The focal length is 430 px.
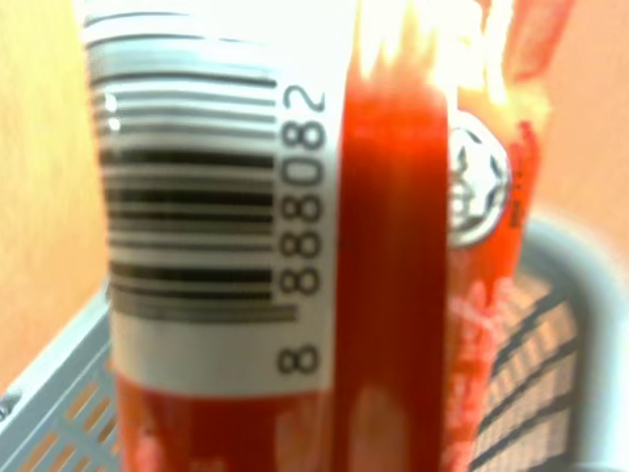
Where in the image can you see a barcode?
(186, 197)

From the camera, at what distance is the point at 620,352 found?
0.792ft

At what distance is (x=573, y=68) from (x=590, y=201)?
0.16m

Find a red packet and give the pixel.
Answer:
(404, 262)

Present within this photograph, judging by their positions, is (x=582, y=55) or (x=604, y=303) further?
(x=582, y=55)

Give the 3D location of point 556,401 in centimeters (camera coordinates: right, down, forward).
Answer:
(13.7, 9.4, 25.4)

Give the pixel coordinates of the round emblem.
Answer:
(480, 184)

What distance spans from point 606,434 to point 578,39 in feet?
1.13

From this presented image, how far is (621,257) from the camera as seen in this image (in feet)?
1.76

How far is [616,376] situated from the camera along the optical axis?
0.766ft

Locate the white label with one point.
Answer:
(197, 357)

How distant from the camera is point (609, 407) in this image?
0.22 meters

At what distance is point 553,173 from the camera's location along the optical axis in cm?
50.0

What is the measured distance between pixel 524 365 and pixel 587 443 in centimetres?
8.4

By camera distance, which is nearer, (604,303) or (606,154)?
(604,303)

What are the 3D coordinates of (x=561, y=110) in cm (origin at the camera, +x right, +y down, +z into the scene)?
(24.7, -12.6, 45.2)

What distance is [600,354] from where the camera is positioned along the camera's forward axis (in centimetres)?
24.3

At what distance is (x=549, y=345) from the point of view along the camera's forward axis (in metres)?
0.28

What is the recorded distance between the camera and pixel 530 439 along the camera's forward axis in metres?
0.27

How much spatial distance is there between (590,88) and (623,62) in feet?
0.10
